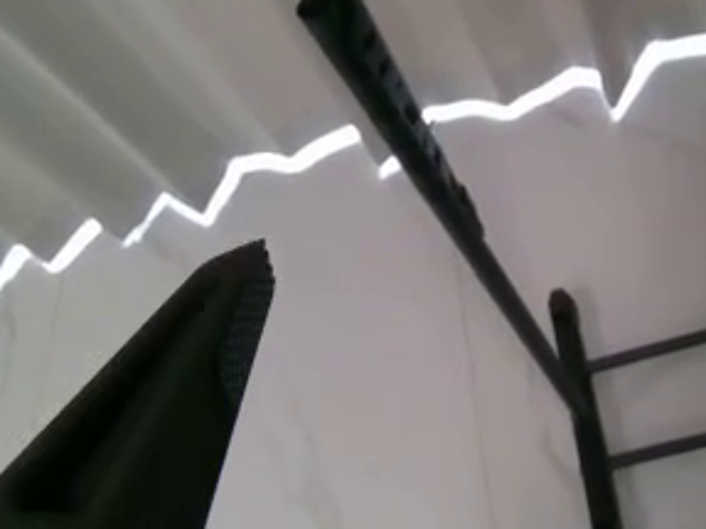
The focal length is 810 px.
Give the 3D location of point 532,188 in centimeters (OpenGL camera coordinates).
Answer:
(31.1, 13.1, -134.9)

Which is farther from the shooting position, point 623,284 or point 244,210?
point 244,210

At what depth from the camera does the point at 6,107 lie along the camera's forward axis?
143.4cm

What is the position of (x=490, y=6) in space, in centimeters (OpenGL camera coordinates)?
(22.6, 41.8, -128.7)

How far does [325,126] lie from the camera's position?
1.498 metres

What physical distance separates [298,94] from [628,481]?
33.35 inches

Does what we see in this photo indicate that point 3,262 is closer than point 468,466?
No

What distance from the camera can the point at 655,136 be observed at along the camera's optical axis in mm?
1292

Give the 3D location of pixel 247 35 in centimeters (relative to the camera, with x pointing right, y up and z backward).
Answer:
(-15.8, 36.1, -133.1)

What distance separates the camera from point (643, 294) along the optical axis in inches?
45.04

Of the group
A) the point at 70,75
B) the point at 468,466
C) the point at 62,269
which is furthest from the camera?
the point at 62,269

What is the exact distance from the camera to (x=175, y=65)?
1387mm

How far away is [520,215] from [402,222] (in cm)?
21.9

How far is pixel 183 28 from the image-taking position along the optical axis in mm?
1325

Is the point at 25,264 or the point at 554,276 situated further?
the point at 25,264

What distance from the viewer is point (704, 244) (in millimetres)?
1142

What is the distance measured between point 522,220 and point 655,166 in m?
0.238

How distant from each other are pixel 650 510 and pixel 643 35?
2.638 feet

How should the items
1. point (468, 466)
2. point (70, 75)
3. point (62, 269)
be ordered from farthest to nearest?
point (62, 269) > point (70, 75) > point (468, 466)

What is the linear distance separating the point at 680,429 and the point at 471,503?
30.6 cm

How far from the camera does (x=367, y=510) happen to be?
115.9cm

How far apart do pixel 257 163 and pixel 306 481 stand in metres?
0.641

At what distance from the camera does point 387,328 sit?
1321 mm
